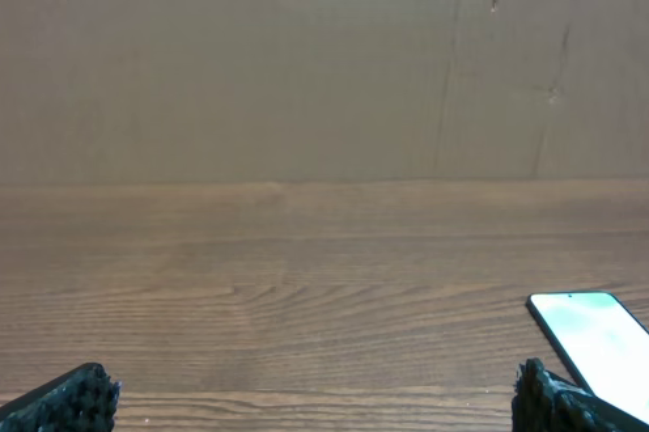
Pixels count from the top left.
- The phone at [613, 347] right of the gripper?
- Yep
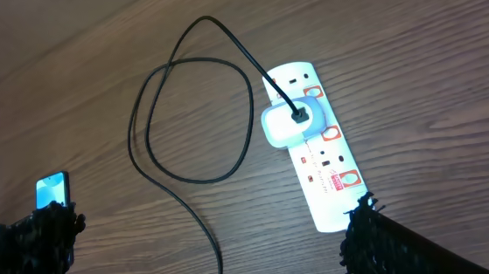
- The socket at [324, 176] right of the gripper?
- Yep
